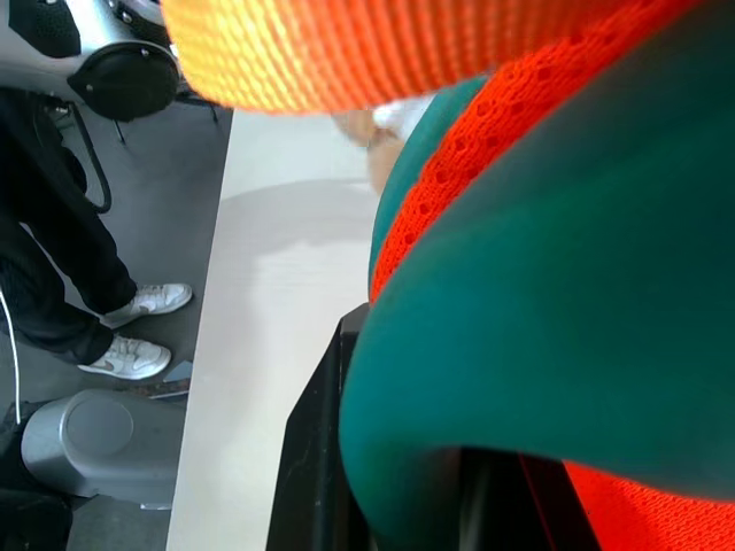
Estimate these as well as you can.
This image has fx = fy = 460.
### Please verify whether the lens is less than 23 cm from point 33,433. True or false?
false

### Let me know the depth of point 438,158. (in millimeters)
64

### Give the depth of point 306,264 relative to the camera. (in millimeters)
365

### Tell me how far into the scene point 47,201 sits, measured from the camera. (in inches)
33.8

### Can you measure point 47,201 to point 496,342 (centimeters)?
102.6

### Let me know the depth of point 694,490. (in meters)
0.061

